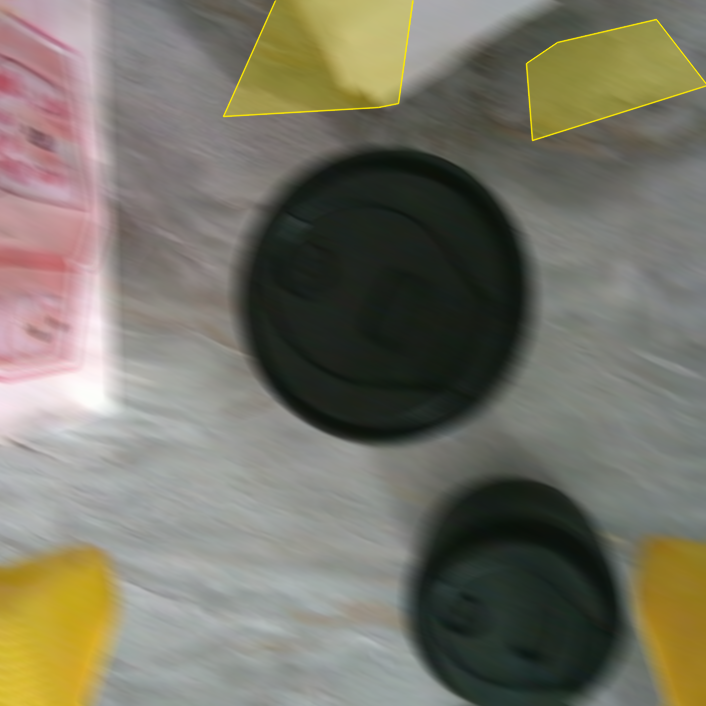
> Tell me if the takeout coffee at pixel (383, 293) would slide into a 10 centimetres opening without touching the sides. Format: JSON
{"value": true}
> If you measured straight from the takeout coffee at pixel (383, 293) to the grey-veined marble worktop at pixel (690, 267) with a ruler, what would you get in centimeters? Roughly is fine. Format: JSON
{"value_cm": 18}
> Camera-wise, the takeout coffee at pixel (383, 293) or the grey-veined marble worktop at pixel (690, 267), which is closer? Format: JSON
{"value": "takeout coffee"}
